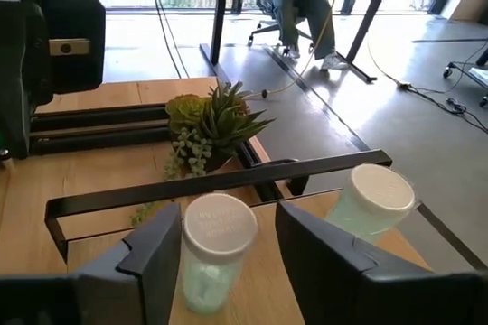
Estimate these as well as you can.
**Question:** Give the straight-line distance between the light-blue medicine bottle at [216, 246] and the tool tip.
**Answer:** Roughly 1.7 centimetres

